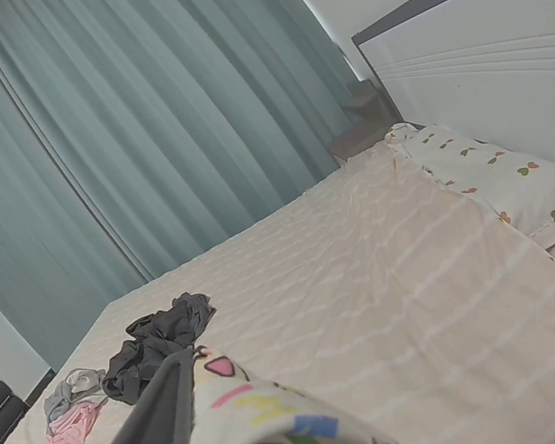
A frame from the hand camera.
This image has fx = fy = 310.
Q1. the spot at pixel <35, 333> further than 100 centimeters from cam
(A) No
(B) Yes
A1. B

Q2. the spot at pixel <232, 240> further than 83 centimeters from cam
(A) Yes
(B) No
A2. A

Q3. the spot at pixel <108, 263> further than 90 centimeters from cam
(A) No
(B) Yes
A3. B

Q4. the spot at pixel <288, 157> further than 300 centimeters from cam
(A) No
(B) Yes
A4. A

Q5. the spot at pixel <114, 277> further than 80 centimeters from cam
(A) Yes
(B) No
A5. A

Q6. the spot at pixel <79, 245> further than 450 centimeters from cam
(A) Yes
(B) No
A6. B

